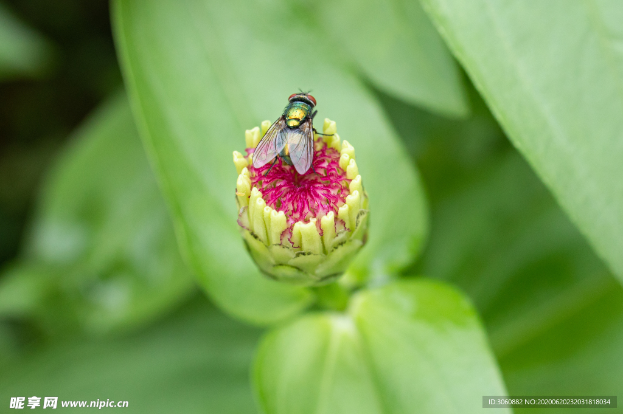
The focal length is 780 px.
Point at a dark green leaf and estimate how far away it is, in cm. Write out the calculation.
Pixel: (381, 356)
Opposite edges: (255, 371), (487, 345)
Span in pixels = sqrt((487 - 255)^2 + (371 - 345)^2) = 233 px
True span ≈ 2.9 cm
Distance from the camera = focal length * true span / span in pixels = 780 * 2.9 / 233 = 9.7 cm
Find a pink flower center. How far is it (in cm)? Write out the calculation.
Pixel: (303, 186)
Opposite edges: (254, 186), (349, 182)
Span in pixels = sqrt((349 - 254)^2 + (186 - 182)^2) = 95 px
True span ≈ 1.0 cm
Distance from the camera = focal length * true span / span in pixels = 780 * 1.0 / 95 = 8.2 cm
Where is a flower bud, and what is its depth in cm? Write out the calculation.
Pixel: (302, 211)
Opposite edges: (268, 121), (311, 284)
Span in pixels = sqrt((311 - 268)^2 + (284 - 121)^2) = 169 px
True span ≈ 1.8 cm
Distance from the camera = focal length * true span / span in pixels = 780 * 1.8 / 169 = 8.3 cm
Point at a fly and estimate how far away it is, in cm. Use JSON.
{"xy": [290, 135], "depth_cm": 8.5}
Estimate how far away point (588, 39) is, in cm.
8.4
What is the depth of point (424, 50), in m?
0.108
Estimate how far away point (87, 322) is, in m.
0.133
